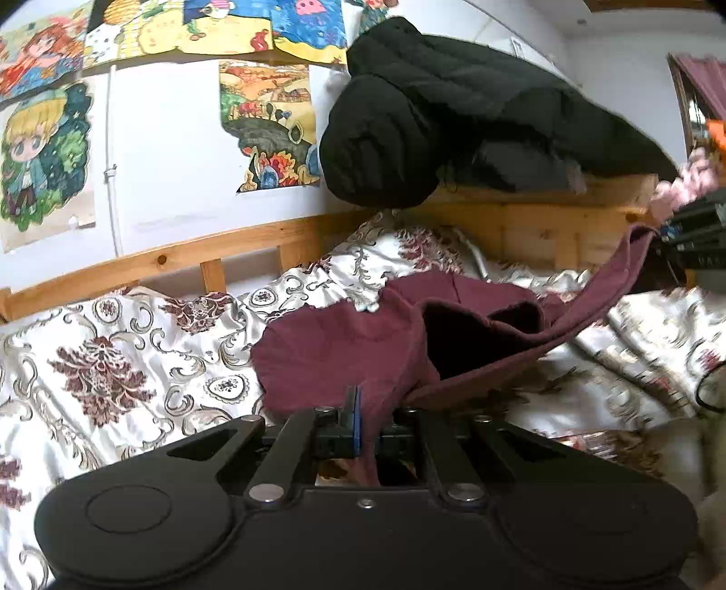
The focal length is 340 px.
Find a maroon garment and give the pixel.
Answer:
(345, 354)

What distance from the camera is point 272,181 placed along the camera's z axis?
2.591ft

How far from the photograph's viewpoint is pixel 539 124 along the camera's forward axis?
44.6 centimetres

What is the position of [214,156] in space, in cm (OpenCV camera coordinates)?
(-36.1, -37.0, 68.4)

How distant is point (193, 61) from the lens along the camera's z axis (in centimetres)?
57.5

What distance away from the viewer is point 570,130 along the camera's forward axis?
43.3 centimetres

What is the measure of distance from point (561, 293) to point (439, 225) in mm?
397

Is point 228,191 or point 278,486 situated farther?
point 228,191

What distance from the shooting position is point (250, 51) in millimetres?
646

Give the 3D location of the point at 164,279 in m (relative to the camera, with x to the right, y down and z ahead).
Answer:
(-0.431, -0.072, 0.626)

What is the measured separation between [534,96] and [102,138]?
87.8 centimetres

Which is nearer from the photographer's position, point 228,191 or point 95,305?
point 95,305

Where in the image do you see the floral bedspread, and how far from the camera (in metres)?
(114, 363), 0.411 metres

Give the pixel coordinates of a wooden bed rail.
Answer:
[182,263]

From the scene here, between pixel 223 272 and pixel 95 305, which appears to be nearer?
pixel 95 305

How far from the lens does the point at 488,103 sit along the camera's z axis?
1.600 ft

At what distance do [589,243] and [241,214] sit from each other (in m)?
0.781

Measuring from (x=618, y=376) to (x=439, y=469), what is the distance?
392 mm

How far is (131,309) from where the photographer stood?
0.531 m

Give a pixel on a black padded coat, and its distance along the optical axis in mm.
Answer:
(445, 118), 549 mm

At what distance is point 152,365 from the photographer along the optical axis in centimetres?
46.4
